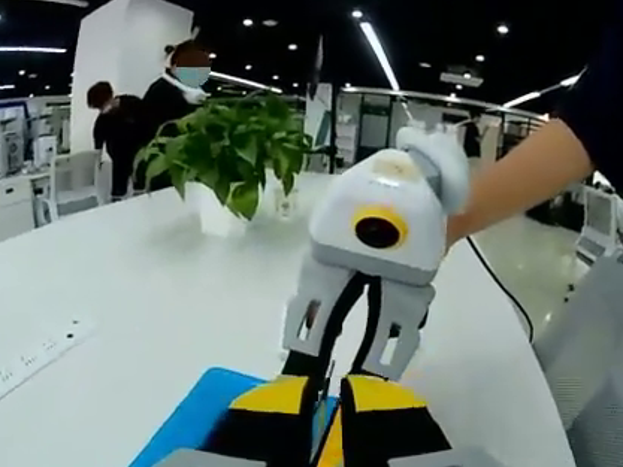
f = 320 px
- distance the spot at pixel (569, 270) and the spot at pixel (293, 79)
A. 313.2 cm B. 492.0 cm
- B
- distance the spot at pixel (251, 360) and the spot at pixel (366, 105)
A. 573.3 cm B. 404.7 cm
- A
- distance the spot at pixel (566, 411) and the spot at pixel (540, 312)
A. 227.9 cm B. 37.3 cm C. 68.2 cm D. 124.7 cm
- A
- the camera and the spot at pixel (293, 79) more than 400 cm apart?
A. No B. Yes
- B
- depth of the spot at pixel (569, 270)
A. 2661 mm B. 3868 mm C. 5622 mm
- A
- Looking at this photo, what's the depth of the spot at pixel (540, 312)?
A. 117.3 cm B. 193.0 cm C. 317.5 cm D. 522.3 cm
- B
